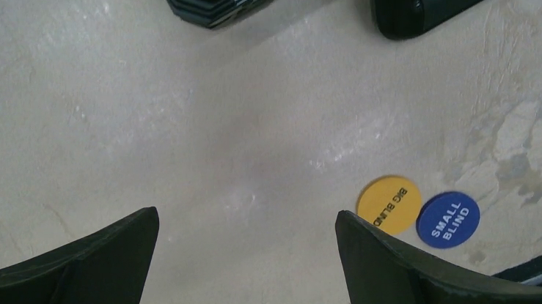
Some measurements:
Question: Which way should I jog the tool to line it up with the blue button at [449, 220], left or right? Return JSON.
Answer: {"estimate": "right"}

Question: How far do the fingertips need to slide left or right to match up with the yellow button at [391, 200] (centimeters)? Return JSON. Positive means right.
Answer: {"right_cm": 10.2}

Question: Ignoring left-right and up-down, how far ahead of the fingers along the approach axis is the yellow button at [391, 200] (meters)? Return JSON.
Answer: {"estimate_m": 0.053}

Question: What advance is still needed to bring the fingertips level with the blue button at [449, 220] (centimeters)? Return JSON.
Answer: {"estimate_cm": 4.6}

